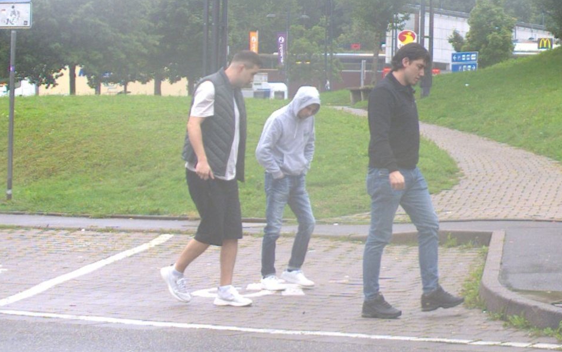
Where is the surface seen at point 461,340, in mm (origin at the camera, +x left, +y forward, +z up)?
(-1128, 12672, -1016)

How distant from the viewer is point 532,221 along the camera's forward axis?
20.5 meters

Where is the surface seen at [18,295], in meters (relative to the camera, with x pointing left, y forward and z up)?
(2.03, 15.96, -0.92)

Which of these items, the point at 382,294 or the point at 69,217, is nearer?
the point at 382,294

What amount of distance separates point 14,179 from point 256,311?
1413cm

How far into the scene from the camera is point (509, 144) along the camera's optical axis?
106 feet

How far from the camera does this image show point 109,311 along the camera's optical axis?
14.8m

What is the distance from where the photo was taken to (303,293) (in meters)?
15.8

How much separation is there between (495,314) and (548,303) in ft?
2.18

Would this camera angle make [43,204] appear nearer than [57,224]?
No

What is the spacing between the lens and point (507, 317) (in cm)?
1365

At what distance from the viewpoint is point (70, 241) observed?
2076 centimetres

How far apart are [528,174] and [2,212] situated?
665 centimetres

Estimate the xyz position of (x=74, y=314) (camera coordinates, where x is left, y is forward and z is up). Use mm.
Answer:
(1473, 14655, -978)

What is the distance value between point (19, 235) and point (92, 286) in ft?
17.6

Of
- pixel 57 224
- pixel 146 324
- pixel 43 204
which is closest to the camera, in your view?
pixel 146 324

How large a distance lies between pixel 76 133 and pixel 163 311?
1514cm

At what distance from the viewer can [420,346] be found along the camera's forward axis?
12.5 metres

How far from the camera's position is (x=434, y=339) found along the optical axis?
12.6 m

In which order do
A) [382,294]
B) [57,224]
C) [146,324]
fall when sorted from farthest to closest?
[57,224]
[382,294]
[146,324]

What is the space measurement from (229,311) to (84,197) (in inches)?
446

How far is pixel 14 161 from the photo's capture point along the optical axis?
29041mm
